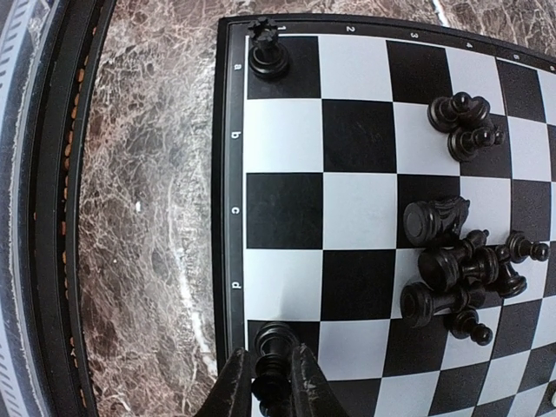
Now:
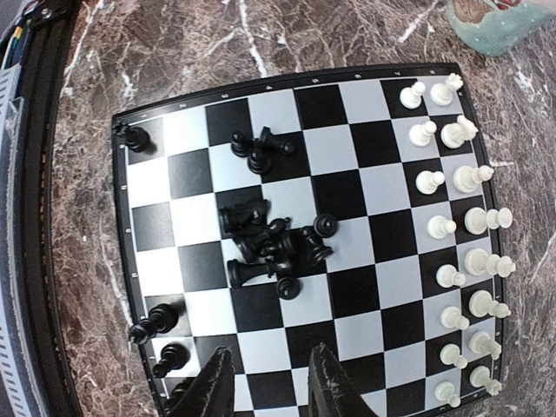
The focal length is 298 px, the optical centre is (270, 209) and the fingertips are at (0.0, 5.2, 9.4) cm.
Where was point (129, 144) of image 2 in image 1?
[258, 64]
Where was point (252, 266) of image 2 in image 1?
[443, 295]
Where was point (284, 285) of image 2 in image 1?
[468, 321]
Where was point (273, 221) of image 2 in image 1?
[471, 233]
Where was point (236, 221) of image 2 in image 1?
[440, 227]
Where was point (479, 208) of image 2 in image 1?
out of view
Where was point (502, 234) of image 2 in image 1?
out of view
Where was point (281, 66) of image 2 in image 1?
[465, 23]
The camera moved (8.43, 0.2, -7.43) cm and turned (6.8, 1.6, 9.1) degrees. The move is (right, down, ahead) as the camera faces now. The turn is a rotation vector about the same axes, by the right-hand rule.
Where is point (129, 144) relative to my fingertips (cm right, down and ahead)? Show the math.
Same point in image 1: (258, 64)
Lens distortion: too large to triangulate
Estimated depth ≈ 19.3 cm
Right of the camera ≈ -10.0 cm
Down from the camera ≈ -4.6 cm
Offset = (right, down, depth) − fingertips = (-10.0, -4.6, 19.3) − (0.0, 5.2, 9.4) = (-10.0, -9.8, 9.9) cm
Between the fingers? no
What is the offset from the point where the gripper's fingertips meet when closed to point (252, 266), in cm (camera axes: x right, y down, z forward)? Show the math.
Same point in image 1: (443, 295)
Lens distortion: too large to triangulate
Estimated depth ≈ 17.7 cm
Right of the camera = (x − centre x) × depth ÷ focal length = (252 − 270) × 17.7 ÷ 298 = -1.1 cm
Down from the camera = (y − centre y) × depth ÷ focal length = (266 − 209) × 17.7 ÷ 298 = 3.4 cm
Offset = (right, down, depth) − fingertips = (-1.1, 3.4, 17.7) − (0.0, 5.2, 9.4) = (-1.1, -1.8, 8.3) cm
Between the fingers? no
